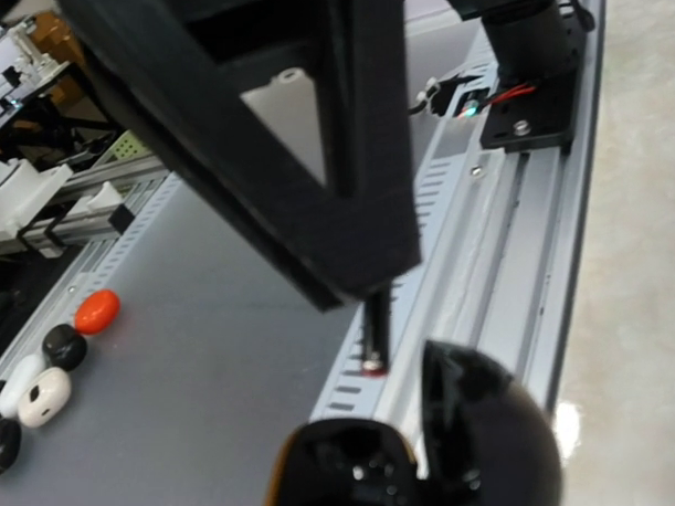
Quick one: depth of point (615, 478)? Around 8 in
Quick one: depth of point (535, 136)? Around 15 in
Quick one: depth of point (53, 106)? Around 120 in
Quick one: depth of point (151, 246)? Around 23 in
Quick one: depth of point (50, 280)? Around 27 in
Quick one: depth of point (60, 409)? Around 17 in
